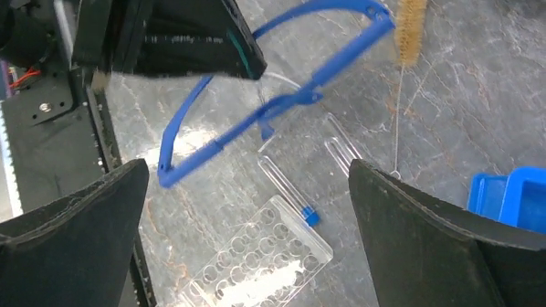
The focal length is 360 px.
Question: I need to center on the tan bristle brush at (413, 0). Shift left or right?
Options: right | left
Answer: right

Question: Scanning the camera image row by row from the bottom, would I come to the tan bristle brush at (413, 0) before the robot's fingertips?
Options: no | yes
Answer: no

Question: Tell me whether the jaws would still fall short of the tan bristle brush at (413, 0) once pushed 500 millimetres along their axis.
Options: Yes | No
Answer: No

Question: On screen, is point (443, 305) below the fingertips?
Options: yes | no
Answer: yes

